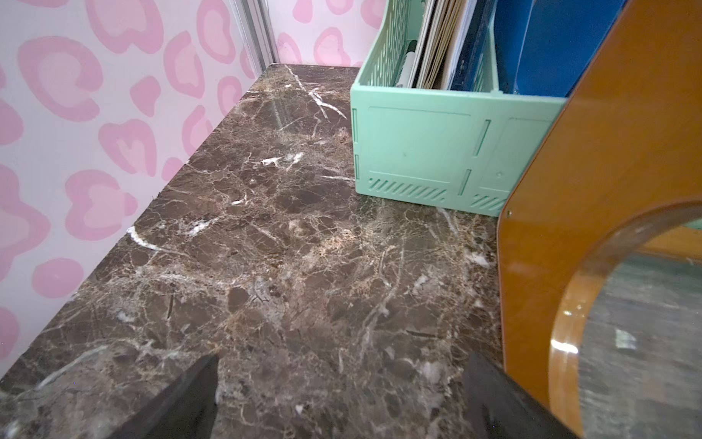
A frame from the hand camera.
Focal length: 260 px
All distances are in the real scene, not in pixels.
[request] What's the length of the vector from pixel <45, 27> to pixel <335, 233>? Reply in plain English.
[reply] The Euclidean distance from pixel <45, 27> to pixel <335, 233> measures 0.290 metres.
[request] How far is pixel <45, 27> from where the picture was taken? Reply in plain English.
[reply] Pixel <45, 27> has a depth from the camera of 0.204 metres.
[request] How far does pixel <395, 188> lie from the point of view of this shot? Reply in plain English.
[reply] The camera is separated from pixel <395, 188> by 0.213 metres.
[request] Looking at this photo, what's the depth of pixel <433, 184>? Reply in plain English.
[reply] In this image, the depth of pixel <433, 184> is roughly 0.198 metres.
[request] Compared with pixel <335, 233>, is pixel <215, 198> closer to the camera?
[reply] No.
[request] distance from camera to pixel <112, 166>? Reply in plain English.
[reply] Seen from the camera, pixel <112, 166> lies at a depth of 0.259 metres.
